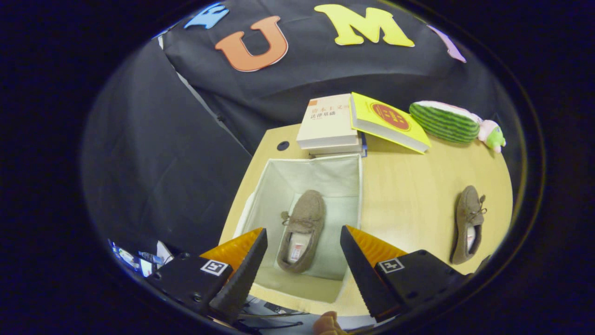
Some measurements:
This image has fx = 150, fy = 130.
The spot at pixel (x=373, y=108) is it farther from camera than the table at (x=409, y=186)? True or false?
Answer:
true
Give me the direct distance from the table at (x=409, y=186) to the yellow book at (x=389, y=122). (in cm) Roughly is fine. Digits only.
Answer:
20
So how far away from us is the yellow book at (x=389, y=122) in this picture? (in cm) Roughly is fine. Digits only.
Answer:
33
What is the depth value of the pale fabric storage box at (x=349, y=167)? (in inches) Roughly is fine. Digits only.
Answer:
11
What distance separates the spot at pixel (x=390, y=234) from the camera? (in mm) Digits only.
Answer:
264
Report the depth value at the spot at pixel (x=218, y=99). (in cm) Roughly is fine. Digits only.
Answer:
66
